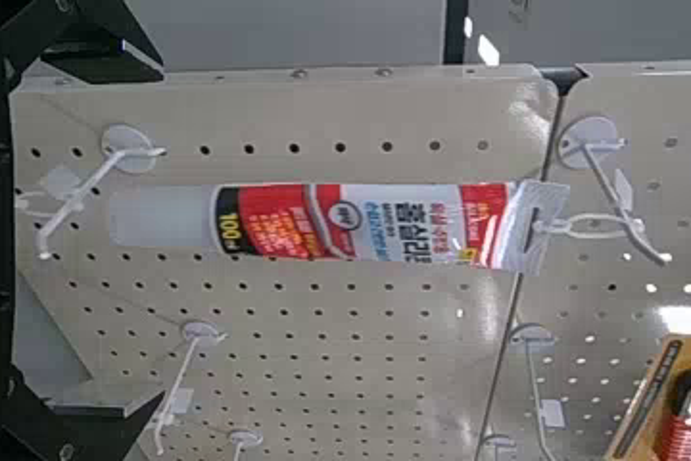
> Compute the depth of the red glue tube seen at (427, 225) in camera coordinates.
Maybe 18.1 cm.
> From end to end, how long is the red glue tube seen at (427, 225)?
About 19.2 cm, I think.
